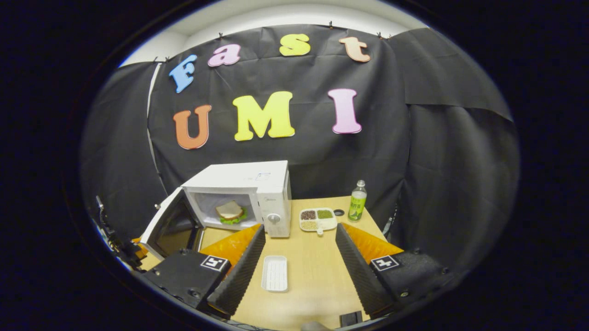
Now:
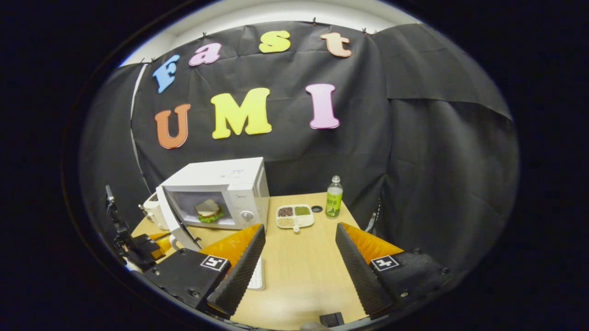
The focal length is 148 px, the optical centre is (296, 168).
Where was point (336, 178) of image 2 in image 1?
[361, 182]
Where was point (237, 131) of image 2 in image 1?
[260, 134]
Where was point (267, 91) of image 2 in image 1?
[289, 94]
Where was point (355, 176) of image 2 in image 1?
[376, 181]
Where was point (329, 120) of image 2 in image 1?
[352, 125]
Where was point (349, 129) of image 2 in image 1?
[370, 134]
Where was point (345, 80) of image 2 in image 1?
[365, 85]
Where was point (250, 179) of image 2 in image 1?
[279, 182]
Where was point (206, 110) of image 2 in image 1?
[228, 112]
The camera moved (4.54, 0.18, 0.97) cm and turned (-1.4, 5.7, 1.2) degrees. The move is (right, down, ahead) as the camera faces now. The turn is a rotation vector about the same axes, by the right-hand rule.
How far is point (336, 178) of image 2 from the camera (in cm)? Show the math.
Same point in image 1: (361, 182)
Lens distortion: small
Without the rotation = (361, 182) rotated by (1.4, -5.7, -1.2) degrees = (344, 177)
Disparity in x = 344 - 336 = 8 px, too small to triangulate
Estimated depth ~ 54.4 cm
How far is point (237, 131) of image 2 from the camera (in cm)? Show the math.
Same point in image 1: (260, 134)
Lens distortion: too large to triangulate
Estimated depth ~ 78.9 cm
